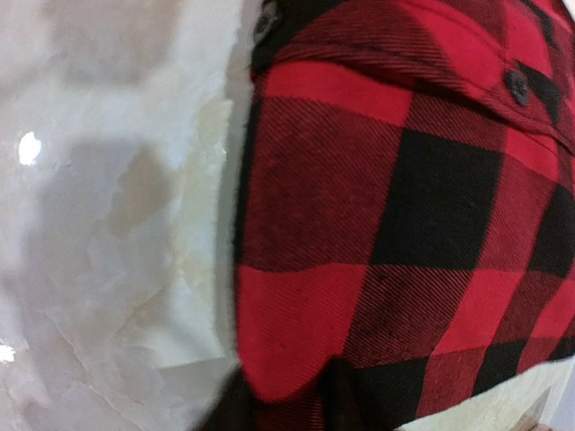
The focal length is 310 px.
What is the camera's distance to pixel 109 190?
0.250 feet

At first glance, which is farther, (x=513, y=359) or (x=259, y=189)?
(x=513, y=359)

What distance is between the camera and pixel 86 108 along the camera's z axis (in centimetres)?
7.1

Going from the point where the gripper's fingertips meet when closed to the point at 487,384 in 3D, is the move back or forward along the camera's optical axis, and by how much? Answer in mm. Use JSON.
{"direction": "forward", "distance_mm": 33}

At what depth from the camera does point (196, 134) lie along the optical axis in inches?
3.30

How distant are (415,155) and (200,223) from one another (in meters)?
0.066

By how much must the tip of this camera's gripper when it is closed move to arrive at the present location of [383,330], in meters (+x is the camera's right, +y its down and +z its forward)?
(0.031, -0.013, 0.002)

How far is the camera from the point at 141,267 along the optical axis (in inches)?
3.20

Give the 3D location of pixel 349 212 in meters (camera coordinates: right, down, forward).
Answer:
(0.016, -0.001, 0.081)

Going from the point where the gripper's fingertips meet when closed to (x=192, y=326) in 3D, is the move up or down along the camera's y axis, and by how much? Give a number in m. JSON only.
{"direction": "up", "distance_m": 0.018}

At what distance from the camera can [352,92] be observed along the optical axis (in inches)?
2.80

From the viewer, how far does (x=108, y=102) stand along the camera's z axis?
0.074 meters

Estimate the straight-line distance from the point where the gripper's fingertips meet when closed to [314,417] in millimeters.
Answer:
18

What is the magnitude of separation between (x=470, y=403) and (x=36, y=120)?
26.3 cm

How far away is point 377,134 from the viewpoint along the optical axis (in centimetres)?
7.8

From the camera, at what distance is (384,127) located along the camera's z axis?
7.8 cm

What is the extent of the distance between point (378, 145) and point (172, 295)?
0.240 ft

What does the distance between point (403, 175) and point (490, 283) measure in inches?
2.59

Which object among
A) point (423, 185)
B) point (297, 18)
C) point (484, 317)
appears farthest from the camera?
point (484, 317)

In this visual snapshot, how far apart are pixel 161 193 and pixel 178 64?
0.039 meters

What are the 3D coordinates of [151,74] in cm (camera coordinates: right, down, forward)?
(-4.0, -4.1, 7.7)

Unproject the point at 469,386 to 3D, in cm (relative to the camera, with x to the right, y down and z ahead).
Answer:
(9.2, 8.8, 12.1)

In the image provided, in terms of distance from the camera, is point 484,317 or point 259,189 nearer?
point 259,189

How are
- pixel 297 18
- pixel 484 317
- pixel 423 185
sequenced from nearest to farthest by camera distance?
pixel 297 18 → pixel 423 185 → pixel 484 317

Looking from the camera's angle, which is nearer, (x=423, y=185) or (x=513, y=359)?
(x=423, y=185)

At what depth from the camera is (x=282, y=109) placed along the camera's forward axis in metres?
0.068

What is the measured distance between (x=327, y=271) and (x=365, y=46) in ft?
0.192
